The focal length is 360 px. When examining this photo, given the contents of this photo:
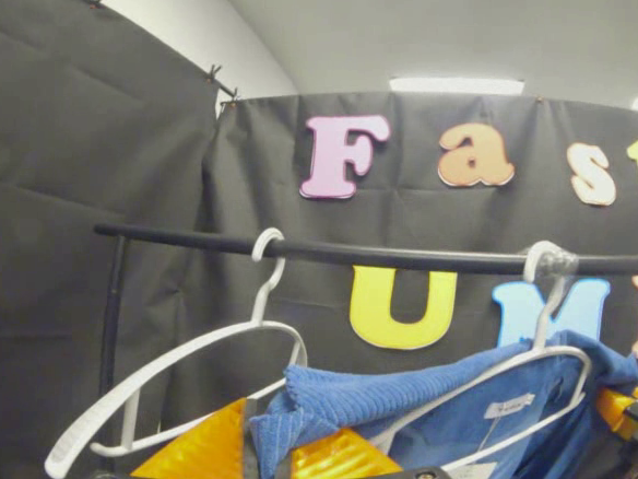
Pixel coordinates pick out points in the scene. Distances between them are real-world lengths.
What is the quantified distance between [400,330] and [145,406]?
2.473 feet

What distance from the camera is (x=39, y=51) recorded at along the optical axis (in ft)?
1.85

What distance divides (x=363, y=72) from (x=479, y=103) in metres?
2.13

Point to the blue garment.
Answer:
(527,462)

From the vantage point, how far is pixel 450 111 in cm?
101.6

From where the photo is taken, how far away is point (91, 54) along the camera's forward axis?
2.384ft

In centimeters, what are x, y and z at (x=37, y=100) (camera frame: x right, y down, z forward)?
(-68.4, -38.8, 58.6)

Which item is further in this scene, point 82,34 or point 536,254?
point 82,34

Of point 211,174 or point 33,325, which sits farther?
point 211,174

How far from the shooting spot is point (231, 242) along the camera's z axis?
306 mm

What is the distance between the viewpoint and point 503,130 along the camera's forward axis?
3.087 ft

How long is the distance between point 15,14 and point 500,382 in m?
1.22

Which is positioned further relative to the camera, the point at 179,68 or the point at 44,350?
the point at 179,68

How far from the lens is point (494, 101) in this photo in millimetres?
977

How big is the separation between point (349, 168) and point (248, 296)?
52.6 cm

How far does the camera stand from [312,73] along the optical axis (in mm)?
2902

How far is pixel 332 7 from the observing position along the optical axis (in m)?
1.99

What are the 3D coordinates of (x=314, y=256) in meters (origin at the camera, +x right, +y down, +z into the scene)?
(-0.004, 0.016, 0.283)
